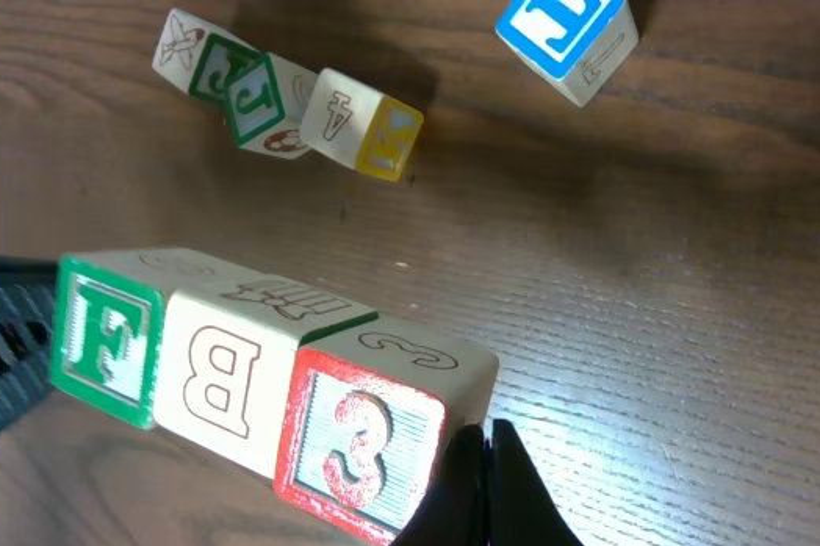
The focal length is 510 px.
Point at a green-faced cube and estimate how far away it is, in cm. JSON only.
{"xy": [118, 283], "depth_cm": 10.8}
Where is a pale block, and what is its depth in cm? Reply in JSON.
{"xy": [238, 329], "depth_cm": 9.8}
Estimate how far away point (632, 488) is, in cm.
17.5
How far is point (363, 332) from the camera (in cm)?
10.6
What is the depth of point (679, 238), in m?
0.17
